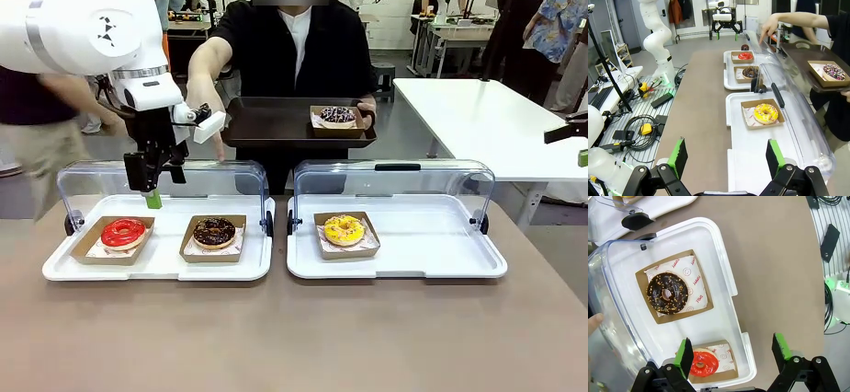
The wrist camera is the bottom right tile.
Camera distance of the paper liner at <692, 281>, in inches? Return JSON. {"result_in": 12.7}
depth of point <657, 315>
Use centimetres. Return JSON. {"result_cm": 32.3}
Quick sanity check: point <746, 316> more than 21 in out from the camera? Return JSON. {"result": false}
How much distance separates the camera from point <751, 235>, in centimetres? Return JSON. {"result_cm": 30.1}
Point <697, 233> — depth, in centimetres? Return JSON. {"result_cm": 28.9}
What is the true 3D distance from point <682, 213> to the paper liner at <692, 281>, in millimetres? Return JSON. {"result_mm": 156}
